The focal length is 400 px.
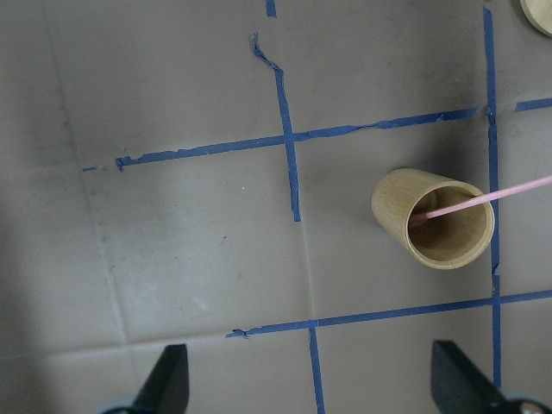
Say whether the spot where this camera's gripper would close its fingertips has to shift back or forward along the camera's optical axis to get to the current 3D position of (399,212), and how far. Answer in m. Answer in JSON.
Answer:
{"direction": "forward", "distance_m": 0.222}

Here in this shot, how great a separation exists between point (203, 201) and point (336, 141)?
17.5 cm

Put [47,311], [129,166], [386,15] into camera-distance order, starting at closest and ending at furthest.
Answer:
[386,15], [129,166], [47,311]

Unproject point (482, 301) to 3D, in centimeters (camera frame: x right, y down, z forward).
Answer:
(25.7, 12.4, 50.8)

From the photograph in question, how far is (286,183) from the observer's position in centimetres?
47.8

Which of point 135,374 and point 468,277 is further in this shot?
point 135,374

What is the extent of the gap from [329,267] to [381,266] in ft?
0.212

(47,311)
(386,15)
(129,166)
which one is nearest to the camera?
(386,15)

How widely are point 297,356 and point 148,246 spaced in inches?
9.44

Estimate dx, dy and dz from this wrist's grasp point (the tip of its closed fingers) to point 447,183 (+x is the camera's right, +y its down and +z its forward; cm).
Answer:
(13.7, -7.9, 19.5)

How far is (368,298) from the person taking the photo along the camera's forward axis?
1.666 ft

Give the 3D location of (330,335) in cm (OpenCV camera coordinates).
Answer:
(6.5, 17.2, 51.9)

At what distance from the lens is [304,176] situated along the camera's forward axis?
1.563ft

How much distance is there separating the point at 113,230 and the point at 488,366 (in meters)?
0.518

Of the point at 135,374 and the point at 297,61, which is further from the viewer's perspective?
the point at 135,374

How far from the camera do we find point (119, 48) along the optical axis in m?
0.449

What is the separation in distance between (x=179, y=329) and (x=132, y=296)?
0.074m

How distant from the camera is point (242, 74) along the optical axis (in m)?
0.453

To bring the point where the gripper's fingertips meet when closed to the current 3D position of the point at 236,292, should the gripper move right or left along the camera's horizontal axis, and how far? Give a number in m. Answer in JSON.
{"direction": "left", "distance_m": 0.067}

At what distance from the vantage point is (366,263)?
1.634ft

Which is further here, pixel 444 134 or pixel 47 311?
pixel 47 311

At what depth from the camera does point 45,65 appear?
453 mm

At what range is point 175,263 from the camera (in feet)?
1.642

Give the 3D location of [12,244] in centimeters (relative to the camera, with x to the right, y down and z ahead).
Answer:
(-33.7, 5.1, 49.8)

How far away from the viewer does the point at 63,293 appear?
51.1cm

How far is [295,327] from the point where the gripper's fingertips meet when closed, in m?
0.371

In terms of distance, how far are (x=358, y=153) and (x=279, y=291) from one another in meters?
0.198
